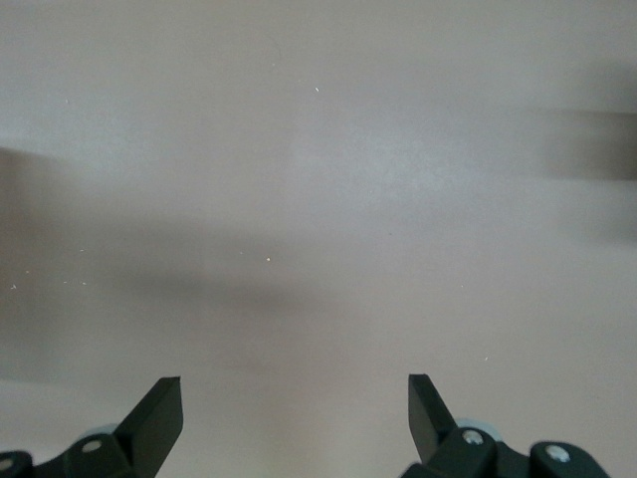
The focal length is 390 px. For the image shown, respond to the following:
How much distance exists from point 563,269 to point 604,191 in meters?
0.133

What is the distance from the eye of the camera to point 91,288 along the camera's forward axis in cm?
63.9

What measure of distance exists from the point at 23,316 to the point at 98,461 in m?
0.717

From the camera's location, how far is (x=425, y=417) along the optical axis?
127 mm

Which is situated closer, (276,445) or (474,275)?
(474,275)

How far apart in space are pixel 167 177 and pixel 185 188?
0.110 ft

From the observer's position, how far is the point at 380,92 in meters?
0.586

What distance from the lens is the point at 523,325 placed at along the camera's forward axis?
2.026ft

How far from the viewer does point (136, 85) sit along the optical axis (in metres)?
0.599

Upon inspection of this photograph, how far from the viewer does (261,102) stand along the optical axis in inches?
23.39

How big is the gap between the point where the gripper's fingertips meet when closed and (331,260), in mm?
456

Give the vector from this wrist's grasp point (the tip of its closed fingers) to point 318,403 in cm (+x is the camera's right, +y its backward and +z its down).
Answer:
(0.7, -48.3, 21.5)

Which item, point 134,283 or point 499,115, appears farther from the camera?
point 134,283

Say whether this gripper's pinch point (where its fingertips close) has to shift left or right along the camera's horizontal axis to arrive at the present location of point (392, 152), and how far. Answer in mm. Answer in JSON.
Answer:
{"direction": "right", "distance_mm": 122}

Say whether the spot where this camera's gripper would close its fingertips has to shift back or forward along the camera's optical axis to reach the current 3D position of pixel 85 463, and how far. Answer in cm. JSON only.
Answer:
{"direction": "back", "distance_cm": 6.7}

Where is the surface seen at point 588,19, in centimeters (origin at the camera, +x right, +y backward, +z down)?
(39.3, -56.1, -32.5)

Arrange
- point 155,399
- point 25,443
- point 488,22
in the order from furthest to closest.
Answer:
point 25,443, point 488,22, point 155,399

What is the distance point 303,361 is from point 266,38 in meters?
0.515

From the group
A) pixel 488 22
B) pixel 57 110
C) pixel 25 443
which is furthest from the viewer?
pixel 25 443

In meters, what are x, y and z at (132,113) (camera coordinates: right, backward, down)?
(-0.297, -0.604, -0.201)

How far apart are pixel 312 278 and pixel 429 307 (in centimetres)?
19.5

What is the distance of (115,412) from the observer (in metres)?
0.664

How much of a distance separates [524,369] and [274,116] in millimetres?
573

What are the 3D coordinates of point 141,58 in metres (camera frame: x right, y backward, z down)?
(-0.279, -0.593, -0.283)

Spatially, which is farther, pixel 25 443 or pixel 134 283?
pixel 25 443

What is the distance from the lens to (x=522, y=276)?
0.609 meters

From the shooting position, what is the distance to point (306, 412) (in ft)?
2.130
